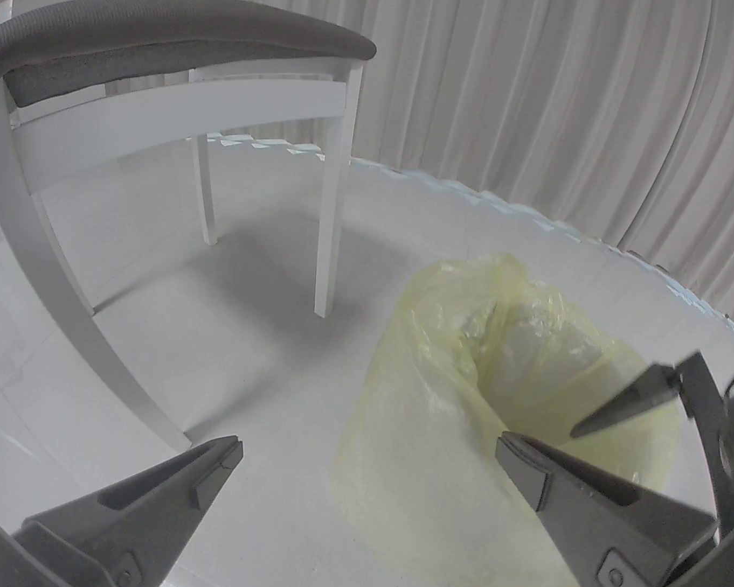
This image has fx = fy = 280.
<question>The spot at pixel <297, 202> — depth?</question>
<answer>0.893 m.</answer>
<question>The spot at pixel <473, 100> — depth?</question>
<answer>1.027 m.</answer>
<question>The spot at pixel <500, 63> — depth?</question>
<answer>0.908 m.</answer>
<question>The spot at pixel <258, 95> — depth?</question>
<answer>0.193 m.</answer>
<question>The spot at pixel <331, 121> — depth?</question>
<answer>0.311 m.</answer>
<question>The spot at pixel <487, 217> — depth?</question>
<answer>1.097 m.</answer>
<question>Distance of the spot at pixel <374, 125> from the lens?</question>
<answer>1.222 m.</answer>
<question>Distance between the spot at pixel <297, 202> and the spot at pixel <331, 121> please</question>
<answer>0.617 m.</answer>
